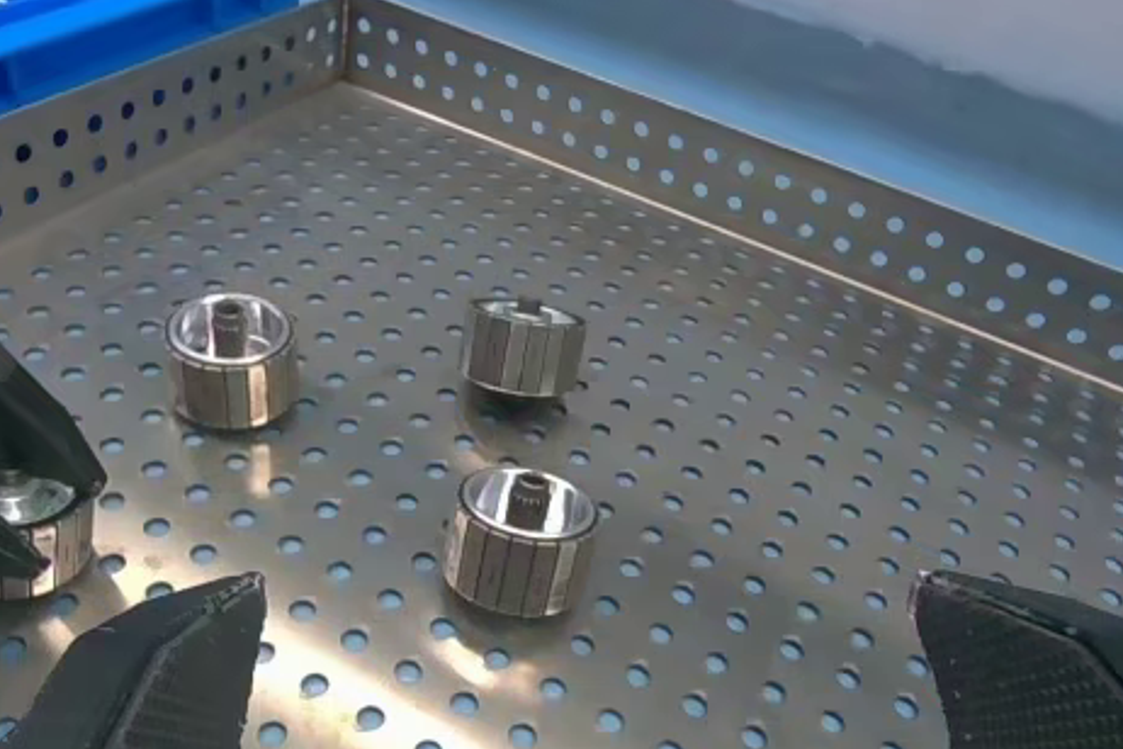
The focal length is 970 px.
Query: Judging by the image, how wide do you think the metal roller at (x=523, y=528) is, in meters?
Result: 0.036
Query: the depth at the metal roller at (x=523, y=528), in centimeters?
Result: 24.9
